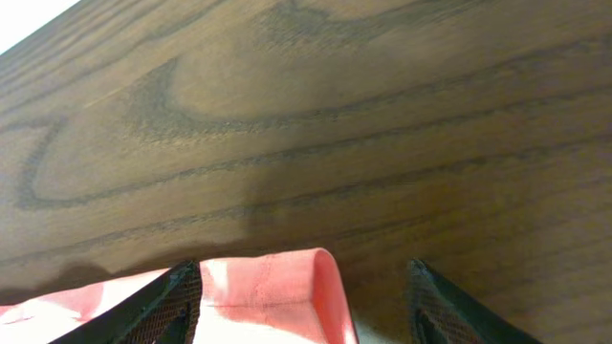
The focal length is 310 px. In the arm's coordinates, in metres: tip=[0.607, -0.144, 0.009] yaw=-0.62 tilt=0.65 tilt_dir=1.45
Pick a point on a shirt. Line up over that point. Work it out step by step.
Shirt: pixel (277, 286)
Going straight down, the gripper lands at: (304, 283)
Gap right in the picture: about -0.009 m
Gap up in the picture: about -0.003 m
Picture right, in the arm's axes = (cos(yaw), sin(yaw)) = (cos(-0.62), sin(-0.62)) = (0.814, -0.581)
Picture up, in the arm's axes = (-sin(yaw), cos(yaw)) = (0.581, 0.814)
Move = gap right * picture right + gap up * picture up = -0.009 * (0.814, -0.581) + (-0.003) * (0.581, 0.814) = (-0.009, 0.003) m
Goal = tip + move = (0.607, -0.144) + (-0.009, 0.003) = (0.598, -0.141) m
Distance to move = sqrt((-0.009)^2 + 0.003^2) = 0.009 m
Lined up before the move (within 0.02 m)? 0.009 < 0.02, so yes
